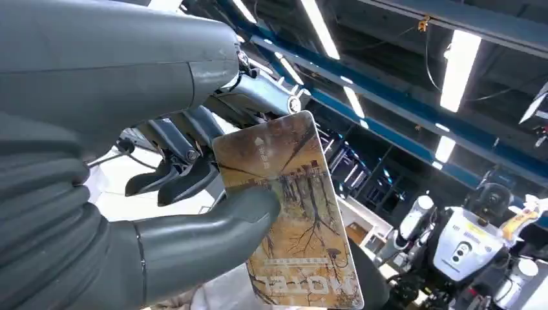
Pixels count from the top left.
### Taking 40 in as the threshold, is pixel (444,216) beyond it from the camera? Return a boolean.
True

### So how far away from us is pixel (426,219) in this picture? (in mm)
1884 mm

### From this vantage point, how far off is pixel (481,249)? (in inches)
64.3 in

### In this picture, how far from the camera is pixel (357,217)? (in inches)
118.0 in

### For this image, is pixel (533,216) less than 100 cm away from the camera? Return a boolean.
False

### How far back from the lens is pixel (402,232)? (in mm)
1889 mm

